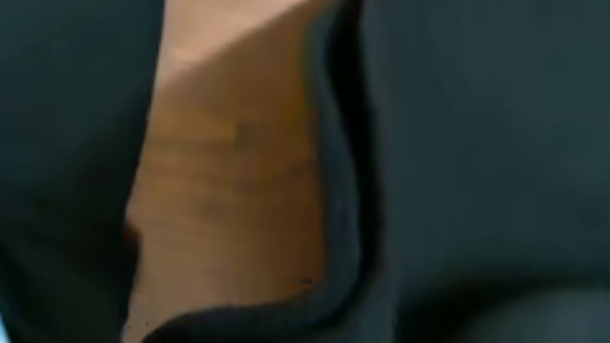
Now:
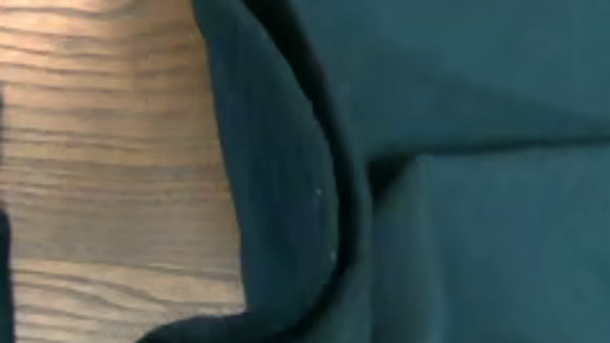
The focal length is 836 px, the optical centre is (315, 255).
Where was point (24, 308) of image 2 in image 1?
out of view
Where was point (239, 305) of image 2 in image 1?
out of view
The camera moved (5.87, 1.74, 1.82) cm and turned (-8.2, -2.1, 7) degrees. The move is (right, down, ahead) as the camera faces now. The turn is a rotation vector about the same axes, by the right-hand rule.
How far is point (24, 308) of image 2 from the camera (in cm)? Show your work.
Match in image 1: out of view, so can't triangulate
Depth by eye ≈ 33.6 cm
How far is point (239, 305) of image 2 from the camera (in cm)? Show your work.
Match in image 1: out of view, so can't triangulate
Depth by eye ≈ 34.1 cm
